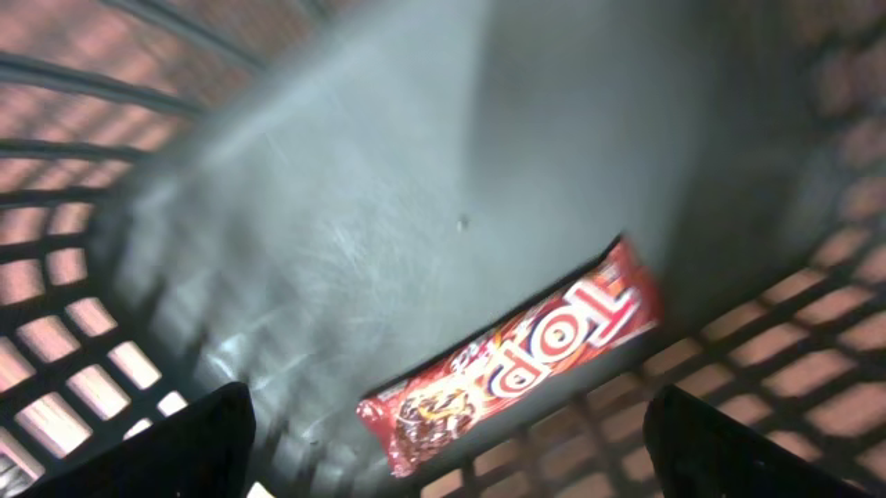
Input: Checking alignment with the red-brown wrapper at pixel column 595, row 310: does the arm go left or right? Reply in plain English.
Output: Measured against the claw, the red-brown wrapper at pixel column 595, row 310 lies right.
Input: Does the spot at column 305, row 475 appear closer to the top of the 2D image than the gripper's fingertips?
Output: No.
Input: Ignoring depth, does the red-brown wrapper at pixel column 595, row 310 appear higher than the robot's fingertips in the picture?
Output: Yes.
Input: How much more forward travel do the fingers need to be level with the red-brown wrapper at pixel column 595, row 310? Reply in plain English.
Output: Projected onto the approach axis, the distance from the fingertips to the red-brown wrapper at pixel column 595, row 310 comes to 12.4 centimetres.
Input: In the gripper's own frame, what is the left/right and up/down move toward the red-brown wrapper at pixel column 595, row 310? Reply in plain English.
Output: The in-plane displacement from the gripper axis to the red-brown wrapper at pixel column 595, row 310 amounts to 7.8 centimetres to the right and 5.8 centimetres down.
